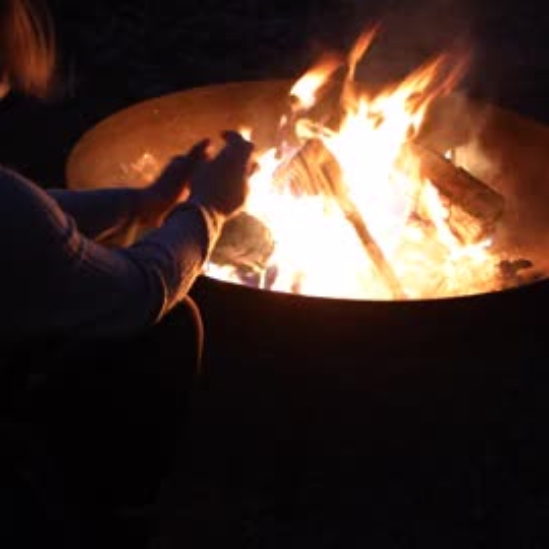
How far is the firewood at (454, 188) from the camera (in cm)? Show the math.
Endpoints: (418, 145), (472, 243)
Physical span ≈ 30.8 cm
Span in pixels = sqrt((472 - 418)^2 + (243 - 145)^2) = 112 px
Focal length ≈ 1250 px
Depth = focal length * physical span / span in pixels = 1250 * 30.8 / 112 = 343.8 cm
